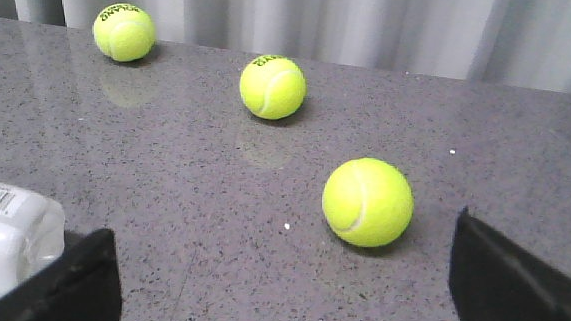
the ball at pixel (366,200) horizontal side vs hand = right
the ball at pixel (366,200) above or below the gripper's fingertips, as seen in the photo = above
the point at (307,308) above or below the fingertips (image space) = below
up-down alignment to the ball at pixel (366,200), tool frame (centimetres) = 10.2 down
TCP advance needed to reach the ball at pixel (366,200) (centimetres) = 20.9
